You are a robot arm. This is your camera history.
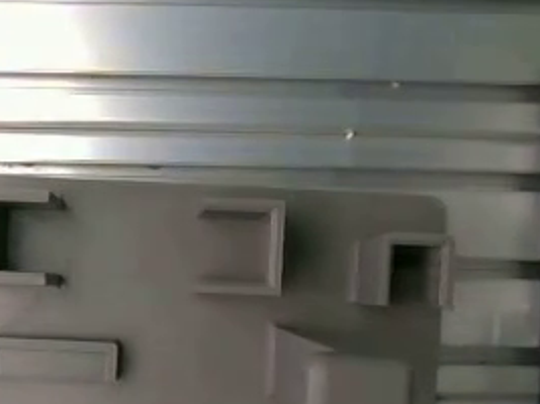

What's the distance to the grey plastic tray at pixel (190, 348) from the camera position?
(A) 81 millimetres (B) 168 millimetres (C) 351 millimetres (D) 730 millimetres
C
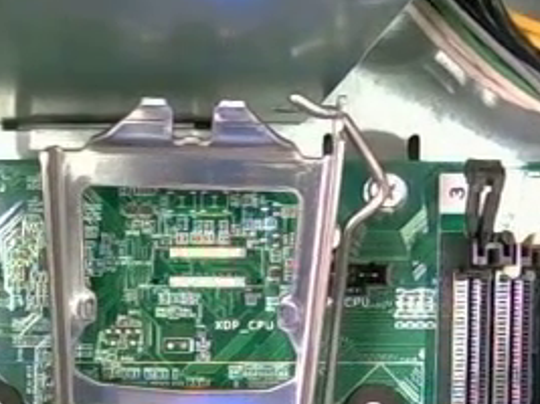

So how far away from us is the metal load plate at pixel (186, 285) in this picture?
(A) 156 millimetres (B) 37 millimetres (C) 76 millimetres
A
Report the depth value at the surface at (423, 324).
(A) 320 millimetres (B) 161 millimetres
B
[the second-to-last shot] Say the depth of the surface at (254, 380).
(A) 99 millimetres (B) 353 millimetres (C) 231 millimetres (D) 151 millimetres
B
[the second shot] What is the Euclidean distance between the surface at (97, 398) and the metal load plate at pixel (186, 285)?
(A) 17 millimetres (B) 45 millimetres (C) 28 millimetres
C
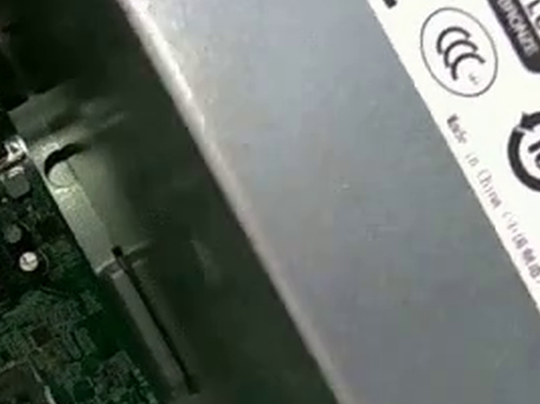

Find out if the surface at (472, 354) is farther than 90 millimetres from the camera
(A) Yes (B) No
B
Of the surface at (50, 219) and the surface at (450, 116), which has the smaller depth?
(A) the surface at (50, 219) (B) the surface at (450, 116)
B
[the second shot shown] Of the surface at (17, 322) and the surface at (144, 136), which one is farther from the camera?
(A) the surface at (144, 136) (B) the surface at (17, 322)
B
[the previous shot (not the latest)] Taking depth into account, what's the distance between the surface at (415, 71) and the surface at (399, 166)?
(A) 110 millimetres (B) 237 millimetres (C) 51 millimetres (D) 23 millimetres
D
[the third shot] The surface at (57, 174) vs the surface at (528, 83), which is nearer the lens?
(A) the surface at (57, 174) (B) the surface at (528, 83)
B
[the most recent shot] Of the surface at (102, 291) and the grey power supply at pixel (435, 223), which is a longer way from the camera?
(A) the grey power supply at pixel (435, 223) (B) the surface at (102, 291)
B
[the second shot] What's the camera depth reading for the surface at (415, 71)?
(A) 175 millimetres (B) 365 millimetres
A
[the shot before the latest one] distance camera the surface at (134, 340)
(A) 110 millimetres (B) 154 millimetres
B
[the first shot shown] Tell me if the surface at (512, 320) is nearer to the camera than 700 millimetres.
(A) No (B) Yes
B
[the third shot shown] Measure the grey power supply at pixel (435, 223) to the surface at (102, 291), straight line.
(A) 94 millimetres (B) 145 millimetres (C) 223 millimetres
B
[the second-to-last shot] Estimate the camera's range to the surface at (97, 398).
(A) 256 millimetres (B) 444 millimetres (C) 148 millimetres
C
